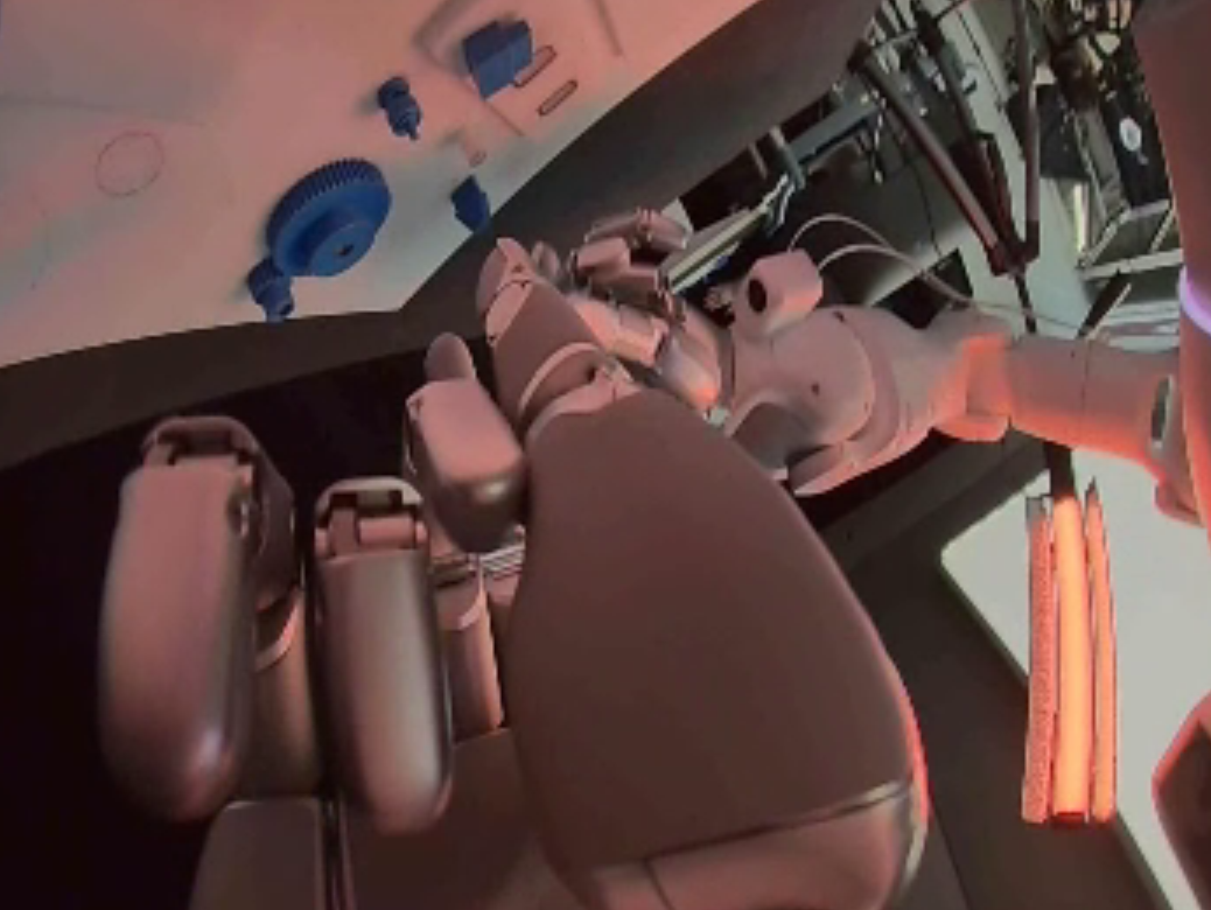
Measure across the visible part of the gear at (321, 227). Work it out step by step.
Actual span ≈ 6.1 cm
Opposite edges: (280, 269), (381, 168)
Span in pixels = √((381 - 280)² + (269 - 168)²) = 143 px
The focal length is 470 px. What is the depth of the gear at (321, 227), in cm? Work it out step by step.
Depth = focal length · actual span / span in pixels = 470 · 6.1 / 143 = 20.0 cm
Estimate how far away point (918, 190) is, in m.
1.172
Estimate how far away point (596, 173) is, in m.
0.394
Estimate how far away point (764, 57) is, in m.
0.358
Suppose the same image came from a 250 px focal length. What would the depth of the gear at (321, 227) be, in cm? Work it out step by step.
Depth = focal length · actual span / span in pixels = 250 · 6.1 / 143 = 10.7 cm
